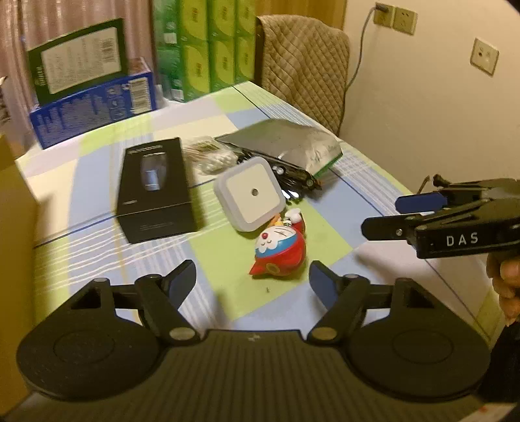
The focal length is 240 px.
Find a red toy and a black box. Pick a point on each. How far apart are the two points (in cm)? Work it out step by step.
Red toy: at (280, 249), depth ≈ 19.4 cm
Black box: at (154, 203), depth ≈ 22.2 cm
Difference across the image ≈ 12.4 cm
Depth difference = 22.2 - 19.4 = 2.8 cm
Total distance = √(difference across the image² + depth difference²) = √(12.4² + 2.8²) = 12.7 cm
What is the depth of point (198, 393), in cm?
3.7
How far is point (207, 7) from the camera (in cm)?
37.8
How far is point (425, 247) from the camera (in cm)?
11.5
